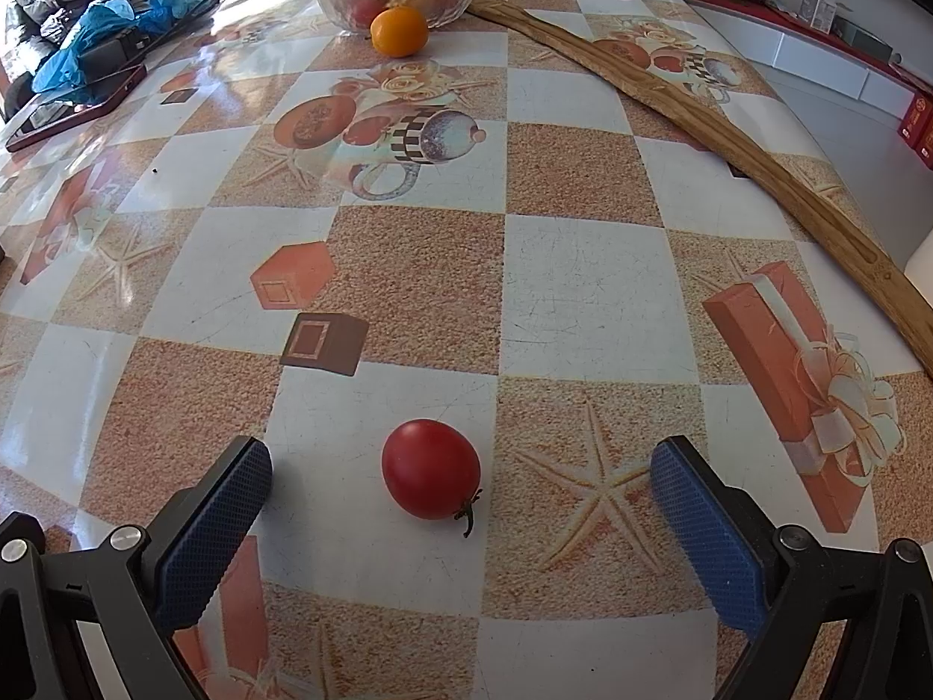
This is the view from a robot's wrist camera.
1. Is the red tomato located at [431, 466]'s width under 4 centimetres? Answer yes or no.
Yes.
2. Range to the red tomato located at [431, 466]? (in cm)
9.6 centimetres.
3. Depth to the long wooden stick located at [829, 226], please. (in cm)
14.6 centimetres.
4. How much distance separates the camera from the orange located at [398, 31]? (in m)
0.237 metres.
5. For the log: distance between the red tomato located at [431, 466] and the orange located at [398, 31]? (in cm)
24.5 centimetres.
